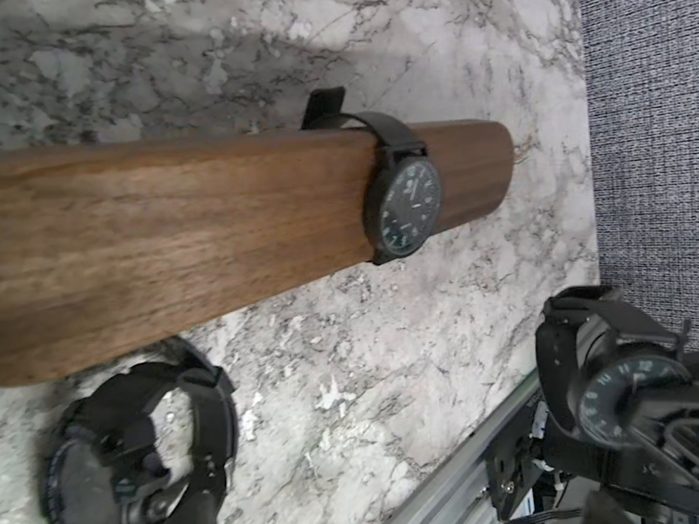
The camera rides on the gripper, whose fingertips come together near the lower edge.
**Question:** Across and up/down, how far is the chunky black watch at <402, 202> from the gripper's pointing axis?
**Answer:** 0.5 centimeters right; 2.1 centimeters up

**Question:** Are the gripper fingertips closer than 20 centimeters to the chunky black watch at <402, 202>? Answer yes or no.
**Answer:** yes

